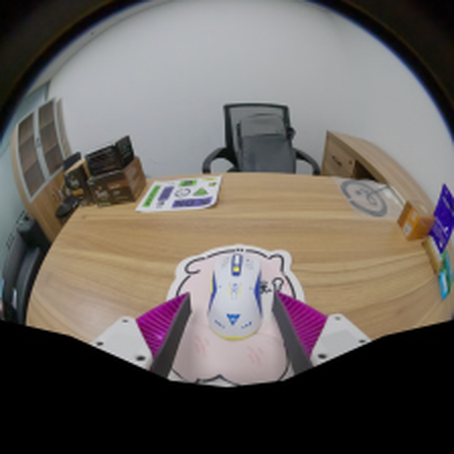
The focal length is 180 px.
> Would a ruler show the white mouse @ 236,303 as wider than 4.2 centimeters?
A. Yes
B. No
A
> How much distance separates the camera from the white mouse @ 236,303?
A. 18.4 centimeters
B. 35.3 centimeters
A
